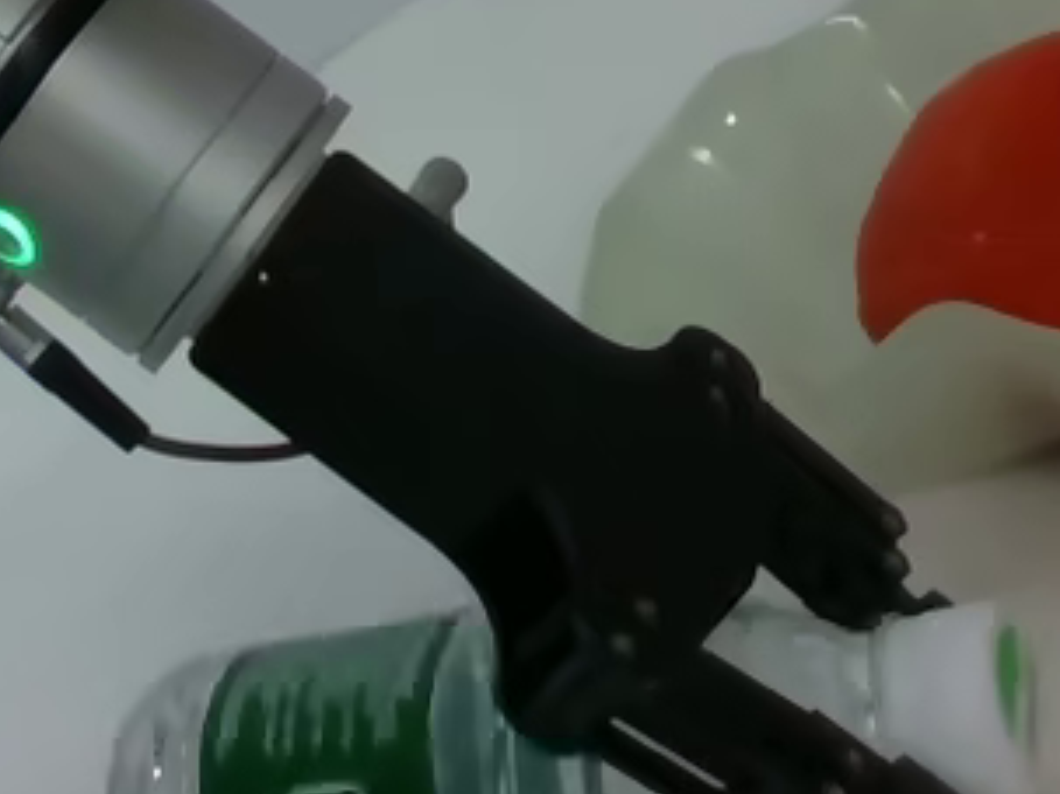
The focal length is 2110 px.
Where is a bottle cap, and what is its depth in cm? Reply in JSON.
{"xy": [960, 662], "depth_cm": 34.4}
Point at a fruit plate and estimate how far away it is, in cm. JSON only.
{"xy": [736, 225], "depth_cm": 54.6}
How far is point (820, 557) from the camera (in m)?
0.35
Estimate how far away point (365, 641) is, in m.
0.41
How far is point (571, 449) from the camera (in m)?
0.32
